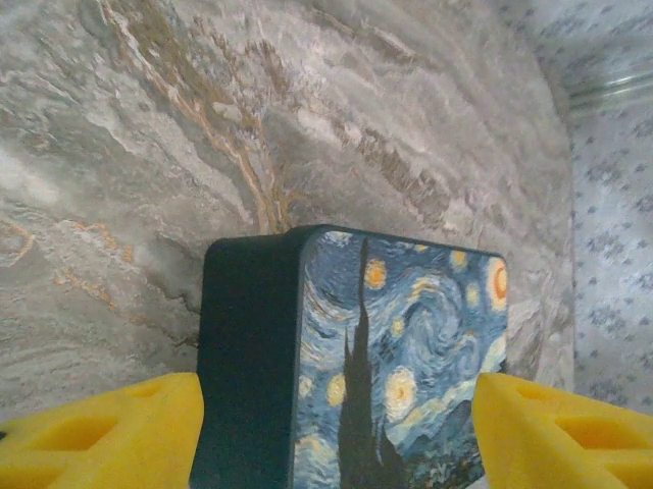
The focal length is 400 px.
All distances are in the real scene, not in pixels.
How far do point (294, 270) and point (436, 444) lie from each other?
0.402 ft

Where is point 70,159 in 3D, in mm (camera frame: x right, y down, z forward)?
(-97, -33, 152)

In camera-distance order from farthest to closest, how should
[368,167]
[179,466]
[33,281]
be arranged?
[368,167], [33,281], [179,466]

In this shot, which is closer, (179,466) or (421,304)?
(179,466)

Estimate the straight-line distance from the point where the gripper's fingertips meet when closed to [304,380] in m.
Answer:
0.045

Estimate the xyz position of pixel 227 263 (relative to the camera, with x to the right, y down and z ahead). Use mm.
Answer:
(-42, 8, 172)

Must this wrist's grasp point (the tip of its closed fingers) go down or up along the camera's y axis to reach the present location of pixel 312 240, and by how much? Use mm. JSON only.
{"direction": "up", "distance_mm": 36}

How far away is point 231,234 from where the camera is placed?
0.201 metres

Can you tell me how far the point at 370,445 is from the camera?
0.524 ft

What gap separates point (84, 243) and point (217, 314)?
59mm

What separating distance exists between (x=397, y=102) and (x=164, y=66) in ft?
0.584

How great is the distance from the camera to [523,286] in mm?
466

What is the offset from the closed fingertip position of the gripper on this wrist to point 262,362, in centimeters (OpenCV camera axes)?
(-2.4, 0.8, 5.2)

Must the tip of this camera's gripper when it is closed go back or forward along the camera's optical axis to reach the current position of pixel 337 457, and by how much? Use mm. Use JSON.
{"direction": "forward", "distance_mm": 52}

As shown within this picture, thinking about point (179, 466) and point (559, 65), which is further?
point (559, 65)

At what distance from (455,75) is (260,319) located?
0.318 meters

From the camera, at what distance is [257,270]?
0.504 feet

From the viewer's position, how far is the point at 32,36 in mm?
145

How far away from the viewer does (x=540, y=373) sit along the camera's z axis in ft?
1.629

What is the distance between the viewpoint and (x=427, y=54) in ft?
1.083

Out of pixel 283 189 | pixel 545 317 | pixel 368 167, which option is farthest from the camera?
pixel 545 317

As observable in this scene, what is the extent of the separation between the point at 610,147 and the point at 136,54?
27.91 inches

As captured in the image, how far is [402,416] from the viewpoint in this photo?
0.576 ft

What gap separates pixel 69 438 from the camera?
7.1cm

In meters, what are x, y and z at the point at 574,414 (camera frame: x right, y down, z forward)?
(0.044, 0.030, 0.070)

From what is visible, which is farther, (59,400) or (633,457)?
(59,400)

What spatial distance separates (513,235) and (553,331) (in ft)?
0.578
